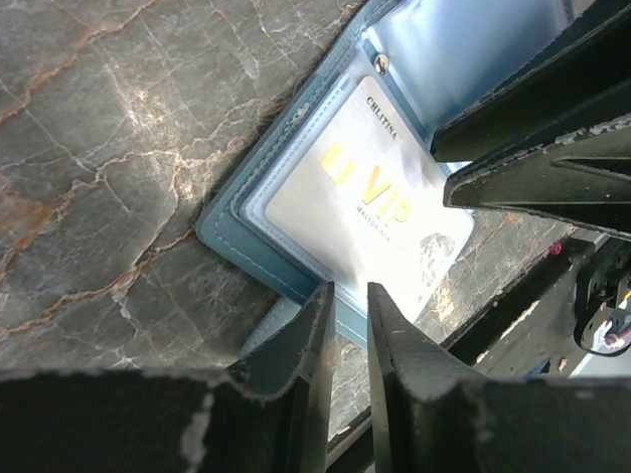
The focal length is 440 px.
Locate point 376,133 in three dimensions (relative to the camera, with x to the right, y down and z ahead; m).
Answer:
(0.020, -0.033, 0.140)

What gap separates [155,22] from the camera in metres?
0.105

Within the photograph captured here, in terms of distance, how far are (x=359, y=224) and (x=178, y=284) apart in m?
0.060

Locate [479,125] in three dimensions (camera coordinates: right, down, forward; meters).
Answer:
(0.058, -0.039, 0.149)

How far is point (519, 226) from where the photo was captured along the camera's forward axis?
23.1 centimetres

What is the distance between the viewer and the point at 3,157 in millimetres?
97

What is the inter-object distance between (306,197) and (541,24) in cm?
12.4

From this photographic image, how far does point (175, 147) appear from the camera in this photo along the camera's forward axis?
0.116 metres

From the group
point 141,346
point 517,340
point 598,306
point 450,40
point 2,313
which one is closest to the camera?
point 2,313

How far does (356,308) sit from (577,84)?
107 mm

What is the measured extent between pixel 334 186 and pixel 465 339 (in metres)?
0.159

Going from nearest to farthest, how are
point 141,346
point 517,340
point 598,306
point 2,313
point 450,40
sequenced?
point 2,313
point 141,346
point 450,40
point 517,340
point 598,306

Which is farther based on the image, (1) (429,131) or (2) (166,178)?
(1) (429,131)

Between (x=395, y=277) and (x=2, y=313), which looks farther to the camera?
(x=395, y=277)

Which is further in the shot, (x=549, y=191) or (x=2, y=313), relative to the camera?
(x=549, y=191)

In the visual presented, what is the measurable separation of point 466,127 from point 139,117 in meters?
0.104

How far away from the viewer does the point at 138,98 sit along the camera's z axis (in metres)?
0.108

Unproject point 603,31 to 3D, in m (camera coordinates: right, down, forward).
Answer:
(0.086, -0.061, 0.122)

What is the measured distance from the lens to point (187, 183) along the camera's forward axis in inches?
4.73

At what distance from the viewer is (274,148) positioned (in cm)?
12.6

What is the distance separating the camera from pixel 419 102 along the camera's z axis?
0.491 ft

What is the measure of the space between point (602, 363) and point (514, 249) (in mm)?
258

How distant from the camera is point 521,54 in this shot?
16.7 centimetres
